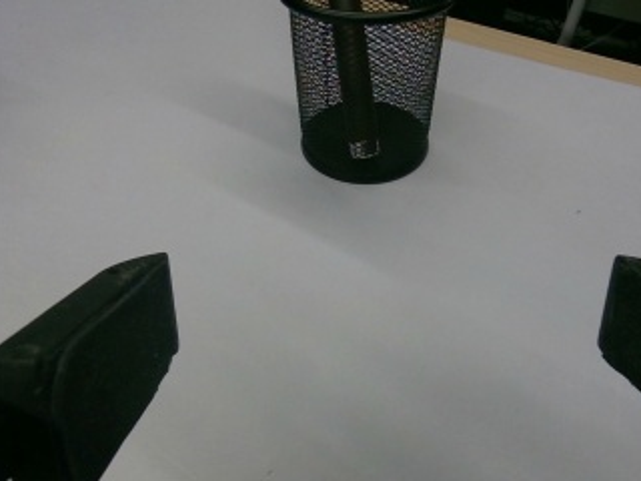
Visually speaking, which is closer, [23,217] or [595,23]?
[23,217]

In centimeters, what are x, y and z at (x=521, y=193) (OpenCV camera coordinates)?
(12.0, -2.8, 25.2)

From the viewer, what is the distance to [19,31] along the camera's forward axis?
1.375 ft

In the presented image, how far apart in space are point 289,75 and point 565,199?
228mm

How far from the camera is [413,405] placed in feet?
0.567

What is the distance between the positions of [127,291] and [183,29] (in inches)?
16.31

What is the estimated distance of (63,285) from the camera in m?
0.221

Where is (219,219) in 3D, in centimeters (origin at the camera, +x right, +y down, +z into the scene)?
(-5.6, -1.2, 24.8)

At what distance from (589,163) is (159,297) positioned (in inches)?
11.08

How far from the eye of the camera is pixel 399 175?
0.263m

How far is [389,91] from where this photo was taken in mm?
220

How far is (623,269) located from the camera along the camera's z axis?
0.247 ft

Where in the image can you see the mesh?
(355, 81)

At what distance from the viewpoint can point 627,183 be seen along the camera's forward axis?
254mm

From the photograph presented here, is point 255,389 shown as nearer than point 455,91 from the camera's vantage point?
Yes

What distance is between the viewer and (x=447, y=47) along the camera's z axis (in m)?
0.379

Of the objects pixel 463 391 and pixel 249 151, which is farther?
pixel 249 151

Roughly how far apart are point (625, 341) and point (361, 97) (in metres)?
0.175
